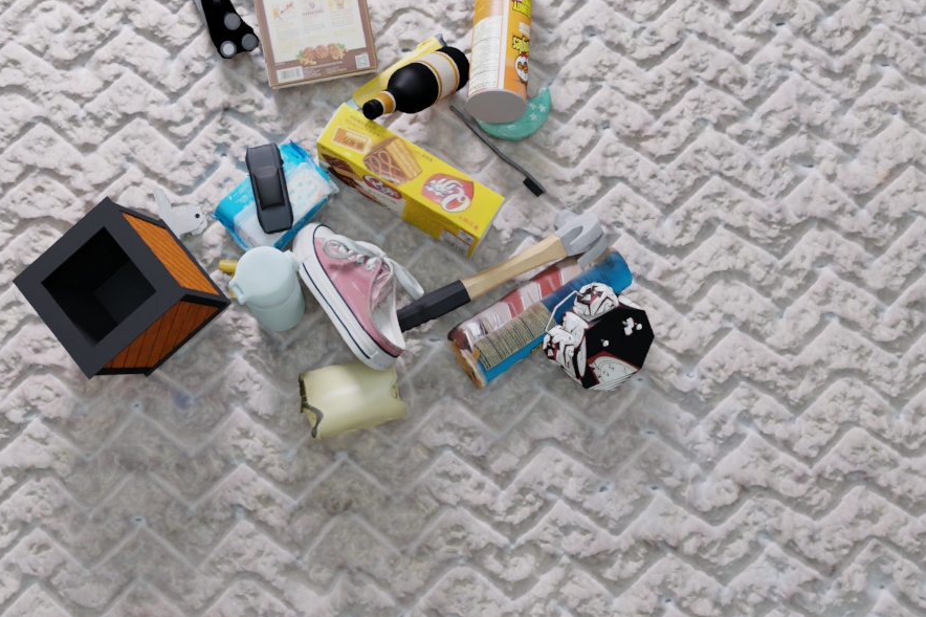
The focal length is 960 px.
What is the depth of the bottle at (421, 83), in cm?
118.4
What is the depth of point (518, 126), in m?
1.226
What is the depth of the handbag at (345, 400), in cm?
112.5
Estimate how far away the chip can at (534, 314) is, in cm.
116.5
